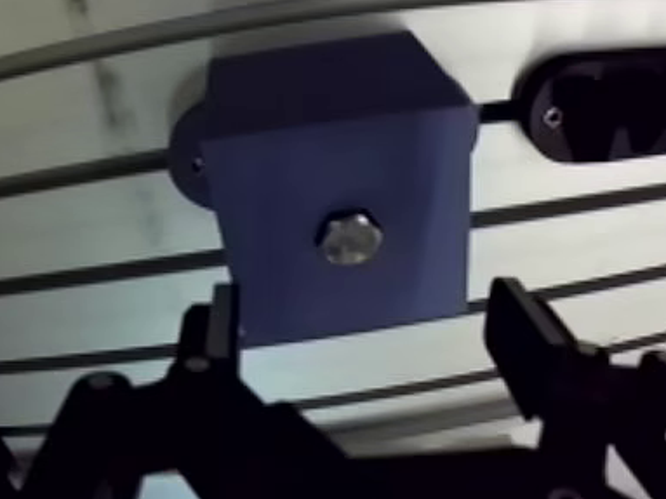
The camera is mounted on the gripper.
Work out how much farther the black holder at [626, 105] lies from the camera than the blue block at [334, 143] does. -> 2.1 inches
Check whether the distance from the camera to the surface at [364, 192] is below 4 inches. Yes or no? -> no
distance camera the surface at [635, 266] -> 12.4 inches
